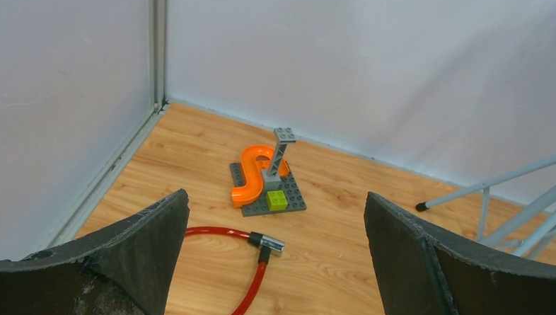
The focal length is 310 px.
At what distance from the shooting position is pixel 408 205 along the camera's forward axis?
2.278 feet

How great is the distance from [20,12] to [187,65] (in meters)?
0.39

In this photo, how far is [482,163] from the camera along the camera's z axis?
76.9 centimetres

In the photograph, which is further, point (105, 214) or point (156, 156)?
point (156, 156)

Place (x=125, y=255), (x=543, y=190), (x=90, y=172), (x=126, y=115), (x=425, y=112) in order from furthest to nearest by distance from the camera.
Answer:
(x=543, y=190) → (x=425, y=112) → (x=126, y=115) → (x=90, y=172) → (x=125, y=255)

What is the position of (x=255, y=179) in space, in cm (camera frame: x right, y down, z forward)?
(-4.4, 4.2, 58.9)

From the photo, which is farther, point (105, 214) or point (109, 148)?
point (109, 148)

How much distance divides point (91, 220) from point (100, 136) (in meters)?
0.16

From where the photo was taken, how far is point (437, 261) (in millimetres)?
82

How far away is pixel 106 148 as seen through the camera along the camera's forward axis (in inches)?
22.95

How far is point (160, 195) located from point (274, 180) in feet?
0.68

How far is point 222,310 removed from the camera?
0.43 metres

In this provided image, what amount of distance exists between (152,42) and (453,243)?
70.2 cm

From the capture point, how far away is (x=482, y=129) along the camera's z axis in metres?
0.71

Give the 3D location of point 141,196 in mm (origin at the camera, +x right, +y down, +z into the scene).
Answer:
(-239, 68, 531)

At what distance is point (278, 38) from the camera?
641mm

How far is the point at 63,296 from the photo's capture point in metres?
0.06

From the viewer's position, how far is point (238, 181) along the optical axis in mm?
600

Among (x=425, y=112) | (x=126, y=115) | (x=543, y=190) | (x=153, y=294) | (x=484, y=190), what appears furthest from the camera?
(x=543, y=190)

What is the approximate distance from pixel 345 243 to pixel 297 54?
40.2cm

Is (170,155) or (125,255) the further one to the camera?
(170,155)

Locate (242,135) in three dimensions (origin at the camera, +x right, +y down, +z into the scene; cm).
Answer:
(-8.4, -5.1, 71.8)

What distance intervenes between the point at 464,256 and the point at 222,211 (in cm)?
50.6
